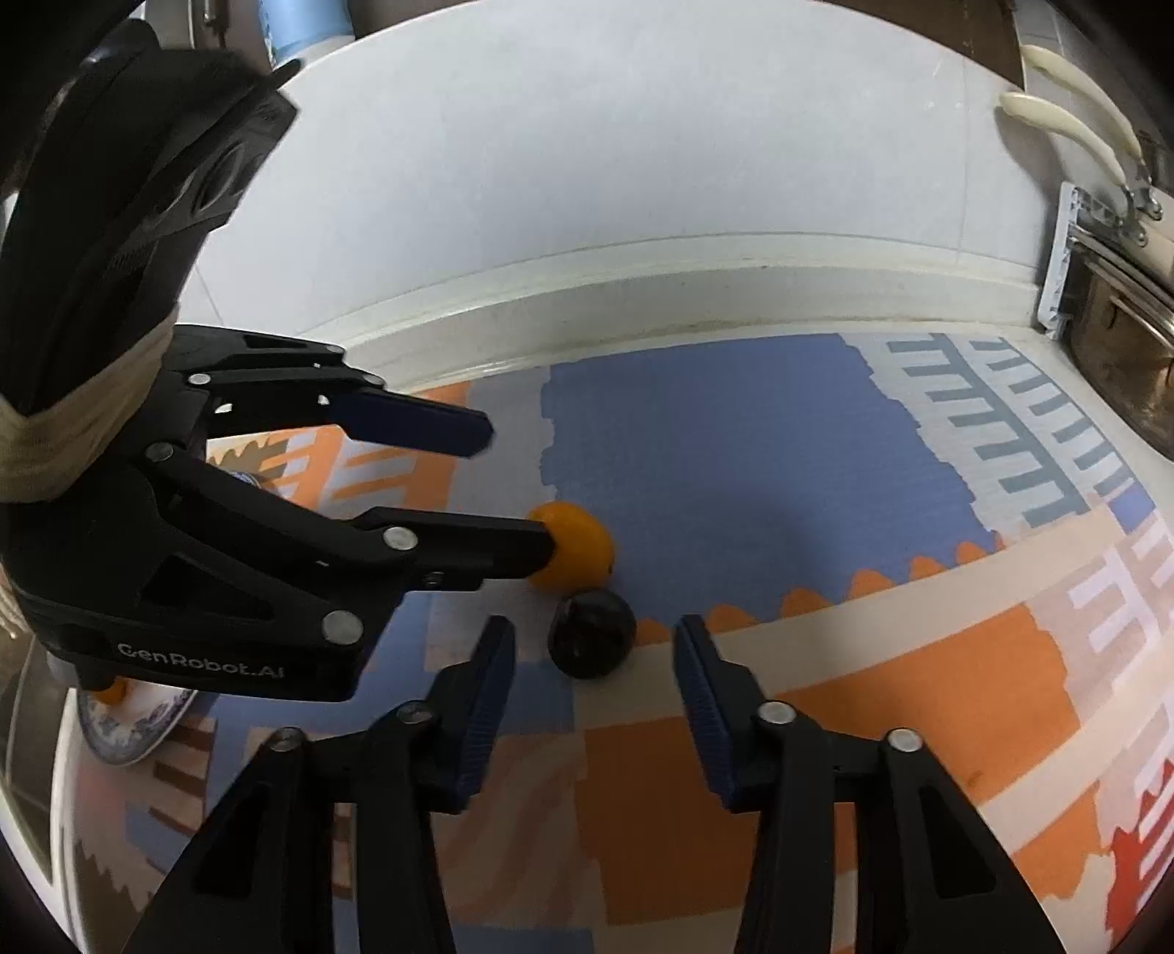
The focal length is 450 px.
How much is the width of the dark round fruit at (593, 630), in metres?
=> Approx. 0.024 metres
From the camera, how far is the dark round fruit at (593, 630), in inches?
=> Approx. 4.9 inches
